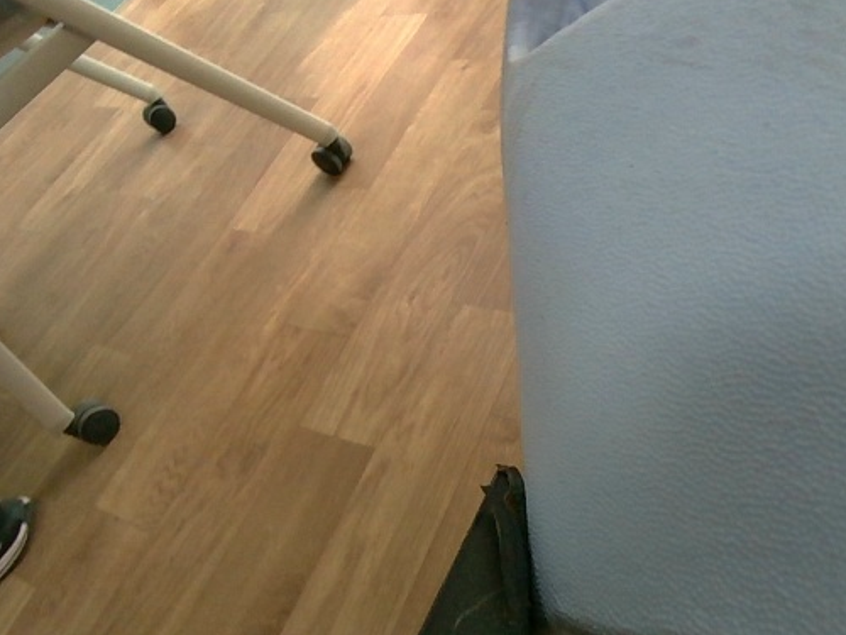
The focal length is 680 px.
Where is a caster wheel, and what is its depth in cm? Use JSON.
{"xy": [95, 422], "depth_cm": 82.8}
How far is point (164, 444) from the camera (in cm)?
80.5
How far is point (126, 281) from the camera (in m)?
1.028
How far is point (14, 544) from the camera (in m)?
0.785
